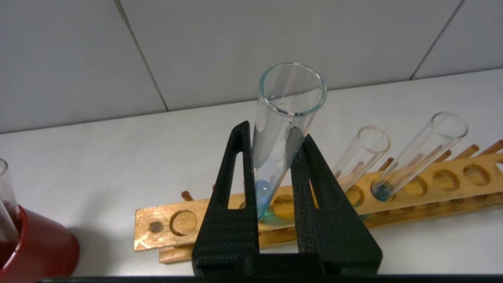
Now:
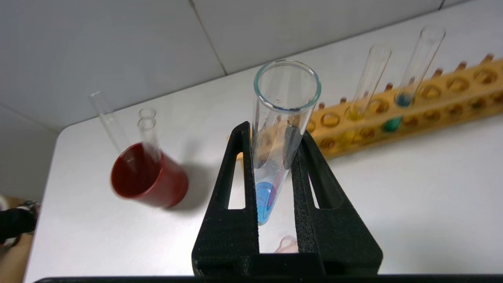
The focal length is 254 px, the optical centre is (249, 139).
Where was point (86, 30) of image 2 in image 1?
out of view
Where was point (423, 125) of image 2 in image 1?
[396, 214]
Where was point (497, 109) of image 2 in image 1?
[476, 205]
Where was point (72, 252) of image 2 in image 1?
out of view
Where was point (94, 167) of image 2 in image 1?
out of view
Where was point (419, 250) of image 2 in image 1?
out of view
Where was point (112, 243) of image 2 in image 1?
out of view
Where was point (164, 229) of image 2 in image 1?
out of view
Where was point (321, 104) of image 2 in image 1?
hidden
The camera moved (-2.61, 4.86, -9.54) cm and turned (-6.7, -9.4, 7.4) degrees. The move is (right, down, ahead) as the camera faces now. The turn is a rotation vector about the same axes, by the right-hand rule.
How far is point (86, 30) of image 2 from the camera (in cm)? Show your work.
Match in image 1: out of view, so can't triangulate
Depth by eye ≈ 37.4 cm
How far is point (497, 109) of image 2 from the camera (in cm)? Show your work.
Match in image 1: (476, 205)
Lens distortion: small
With the camera's turn undone = (476, 205) rotated by (6.7, 9.4, -7.4) degrees = (565, 146)
Parallax in x = 565 - 497 = 68 px
Pixels from centre = 565 - 249 = 316 px
Depth = (focal length * move right - pixels from centre * move ahead) / parallax = (254 * (-2.61) - 316 * (-9.54)) / 68 = (-662.94 - (-3014.64)) / 68 = 2351.7 / 68 = 34.6 cm
